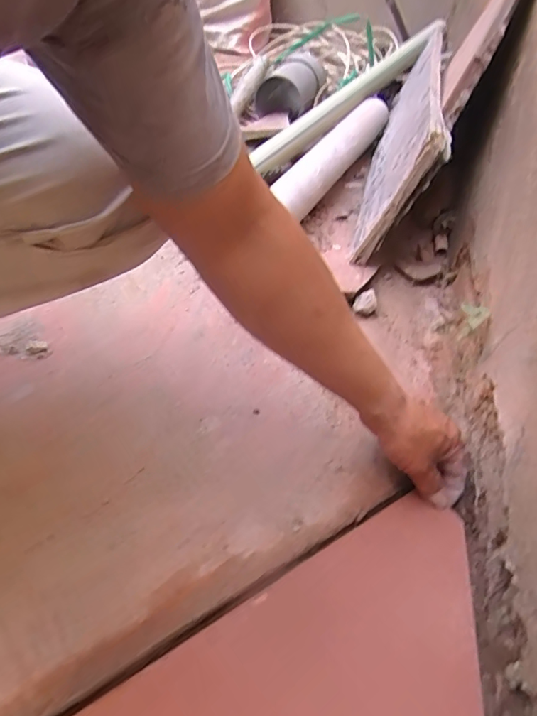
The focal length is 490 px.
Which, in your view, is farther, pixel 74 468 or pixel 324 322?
pixel 74 468

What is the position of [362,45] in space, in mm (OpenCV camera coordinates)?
(227, -755, 1189)

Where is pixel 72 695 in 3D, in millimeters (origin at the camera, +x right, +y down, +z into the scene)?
(-147, 254, 371)

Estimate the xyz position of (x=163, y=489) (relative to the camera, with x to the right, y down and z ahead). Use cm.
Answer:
(-10.3, 12.9, 48.6)

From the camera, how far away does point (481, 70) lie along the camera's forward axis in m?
0.626

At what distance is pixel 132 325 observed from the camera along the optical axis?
651 mm

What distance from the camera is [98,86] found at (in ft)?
0.846

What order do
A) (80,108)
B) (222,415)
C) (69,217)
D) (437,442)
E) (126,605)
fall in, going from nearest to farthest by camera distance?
(80,108)
(69,217)
(126,605)
(437,442)
(222,415)

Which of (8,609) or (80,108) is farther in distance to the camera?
(8,609)

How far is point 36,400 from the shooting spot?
0.544 m

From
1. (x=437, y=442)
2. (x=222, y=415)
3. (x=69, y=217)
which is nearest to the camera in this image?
(x=69, y=217)

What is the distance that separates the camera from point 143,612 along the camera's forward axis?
1.343 ft

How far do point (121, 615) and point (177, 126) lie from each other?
1.226 feet

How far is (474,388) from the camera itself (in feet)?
1.827

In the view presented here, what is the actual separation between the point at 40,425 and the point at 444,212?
673 mm

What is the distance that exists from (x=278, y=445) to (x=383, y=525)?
13.4 cm

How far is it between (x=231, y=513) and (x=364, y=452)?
0.159 m

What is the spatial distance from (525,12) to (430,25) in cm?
80.3

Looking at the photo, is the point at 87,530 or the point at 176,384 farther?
the point at 176,384

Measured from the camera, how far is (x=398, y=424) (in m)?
0.453

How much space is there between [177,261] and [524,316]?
480 millimetres

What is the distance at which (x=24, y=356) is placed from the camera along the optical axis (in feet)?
1.949

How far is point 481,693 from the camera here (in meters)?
0.391
